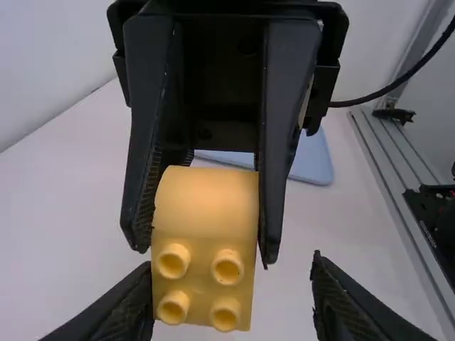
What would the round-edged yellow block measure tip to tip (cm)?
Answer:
Best guess, 4.7 centimeters.
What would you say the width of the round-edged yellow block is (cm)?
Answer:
3.0 centimeters, roughly.
